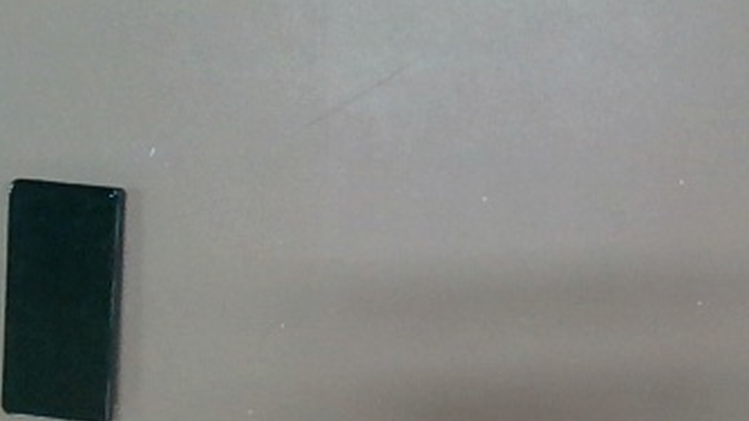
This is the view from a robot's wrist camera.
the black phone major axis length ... 15.6 cm
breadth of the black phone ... 7.4 cm
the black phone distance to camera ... 55.2 cm
